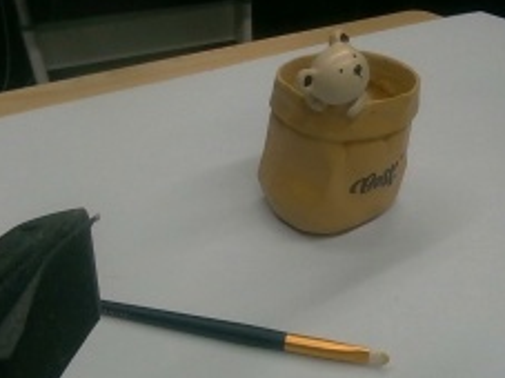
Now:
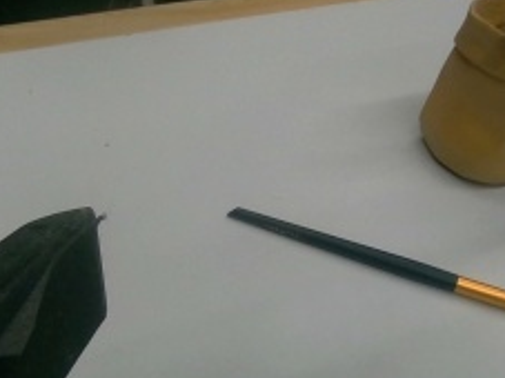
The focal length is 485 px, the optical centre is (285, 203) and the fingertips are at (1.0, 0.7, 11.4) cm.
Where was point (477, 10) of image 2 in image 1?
[281, 74]
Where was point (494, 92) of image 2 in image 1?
[307, 148]
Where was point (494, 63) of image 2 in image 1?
[300, 122]
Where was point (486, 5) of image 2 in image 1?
[287, 70]
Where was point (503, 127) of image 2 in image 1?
[322, 180]
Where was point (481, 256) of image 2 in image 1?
[310, 310]
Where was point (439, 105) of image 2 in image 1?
[269, 164]
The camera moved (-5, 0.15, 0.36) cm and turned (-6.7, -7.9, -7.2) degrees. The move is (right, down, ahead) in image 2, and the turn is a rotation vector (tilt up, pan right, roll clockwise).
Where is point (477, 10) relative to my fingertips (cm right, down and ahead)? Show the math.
In image 1: (281, 74)
Lens distortion: small
Corrected for the turn = (281, 74) rotated by (6.7, 7.9, 7.2) degrees = (370, 14)
Shift in x = 370 - 477 = -107 px
Pixels from centre = 370 - 285 = 85 px
Depth = (focal length × move right - pixels from centre × move ahead) / shift = (485 × (-5) - 85 × 0.36) / (-107) = (-2425 - 30.6) / (-107) = -2455.6 / (-107) = 22.9 cm
Right of the camera = (x - centre x) × depth / focal length = (477 - 285) × 22.9 / 485 = 9.1 cm
Down from the camera = (y - centre y) × depth / focal length = (10 - 203) × 22.9 / 485 = -9.1 cm
Offset = (right, down, depth) - fingertips = (9.1, -9.1, 22.9) - (1.0, 0.7, 11.4) = (8.1, -9.8, 11.5) cm
Between the fingers? no
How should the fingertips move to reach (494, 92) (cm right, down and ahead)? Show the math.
In image 1: (307, 148)
Lens distortion: small
Corrected for the turn = (307, 148) rotated by (6.7, 7.9, 7.2) degrees = (387, 96)
Shift in x = 387 - 494 = -107 px
Pixels from centre = 387 - 285 = 102 px
Depth = (focal length × move right - pixels from centre × move ahead) / shift = (485 × (-5) - 102 × 0.36) / (-107) = (-2425 - 36.72) / (-107) = -2461.72 / (-107) = 23.0 cm
Right of the camera = (x - centre x) × depth / focal length = (494 - 285) × 23.0 / 485 = 9.9 cm
Down from the camera = (y - centre y) × depth / focal length = (92 - 203) × 23.0 / 485 = -5.3 cm
Offset = (right, down, depth) - fingertips = (9.9, -5.3, 23.0) - (1.0, 0.7, 11.4) = (8.9, -6.0, 11.6) cm
Between the fingers? no
